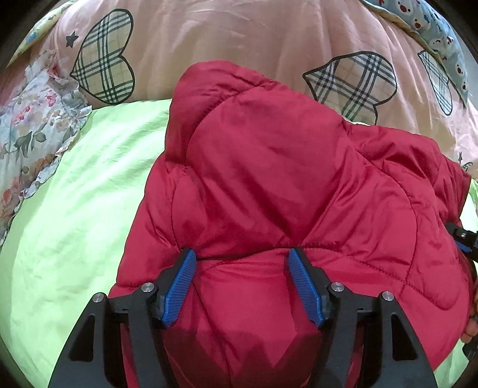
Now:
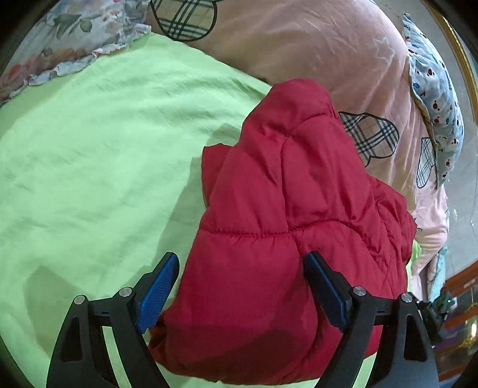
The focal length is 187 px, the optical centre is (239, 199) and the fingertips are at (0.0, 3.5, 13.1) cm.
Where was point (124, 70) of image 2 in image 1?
[81, 157]
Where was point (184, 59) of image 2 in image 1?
[120, 120]
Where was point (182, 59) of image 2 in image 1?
[119, 121]
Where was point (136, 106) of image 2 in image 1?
[94, 186]
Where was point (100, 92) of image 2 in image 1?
[70, 184]
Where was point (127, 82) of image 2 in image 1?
[84, 167]
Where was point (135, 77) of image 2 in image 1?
[88, 160]
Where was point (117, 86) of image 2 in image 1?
[79, 174]
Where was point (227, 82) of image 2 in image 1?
[161, 118]
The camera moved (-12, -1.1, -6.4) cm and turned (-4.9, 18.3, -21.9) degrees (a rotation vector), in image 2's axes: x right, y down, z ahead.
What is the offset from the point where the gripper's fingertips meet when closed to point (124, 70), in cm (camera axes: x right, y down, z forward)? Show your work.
In image 1: (81, 157)
Lens distortion: too large to triangulate
Depth by eye: about 16.1 cm
Right of the camera: about -14.5 cm
Down from the camera: about -16.3 cm
From the fingertips = (right, down, depth) - fingertips = (-14.5, -16.3, 16.1) - (0.0, 3.5, 13.1) = (-14.5, -19.8, 3.0) cm
Between the fingers? no
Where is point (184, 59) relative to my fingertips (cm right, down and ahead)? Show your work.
In image 1: (120, 120)
Lens distortion: too large to triangulate
Depth by eye: about 21.1 cm
Right of the camera: about -8.1 cm
Down from the camera: about -20.7 cm
From the fingertips = (right, down, depth) - fingertips = (-8.1, -20.7, 21.1) - (0.0, 3.5, 13.1) = (-8.1, -24.2, 8.0) cm
Between the fingers? no
